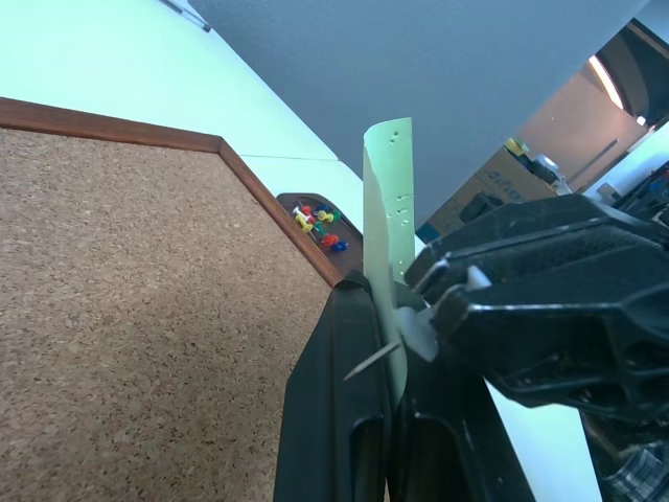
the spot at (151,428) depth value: 12cm
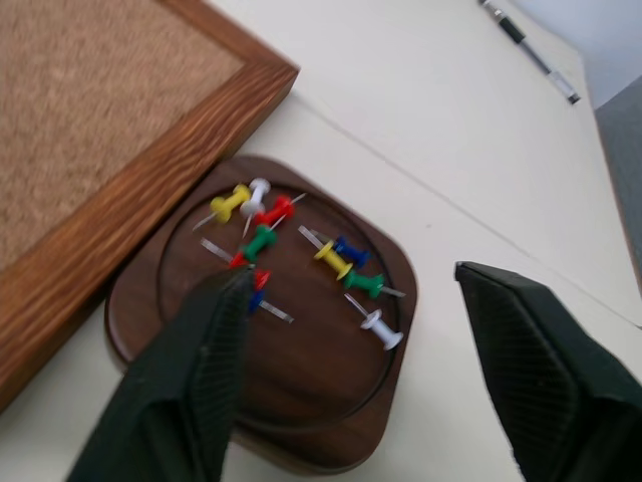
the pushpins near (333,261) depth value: 15cm
